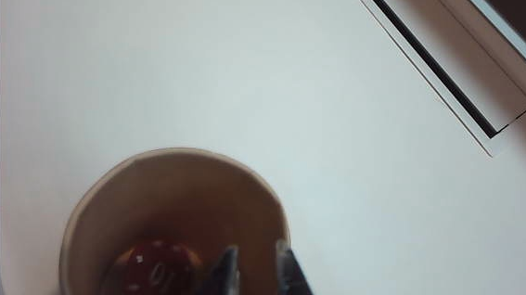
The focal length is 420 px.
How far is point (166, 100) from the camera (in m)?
0.280
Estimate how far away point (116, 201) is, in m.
0.157
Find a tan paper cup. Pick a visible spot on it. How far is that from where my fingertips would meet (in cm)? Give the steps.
Where the fingertips would meet: at (258, 250), depth ~ 9.6 cm
Tan paper cup: at (194, 198), depth ~ 18.3 cm
Forward = object depth - fingertip depth = 18.3 - 9.6 = 8.7 cm
Right of the fingertips ~ -3.6 cm
Down from the fingertips ~ 1.1 cm
Total distance = sqrt(forward**2 + right**2 + down**2) = sqrt(8.7**2 + (-3.6)**2 + 1.1**2) = 9.5 cm
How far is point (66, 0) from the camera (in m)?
0.295
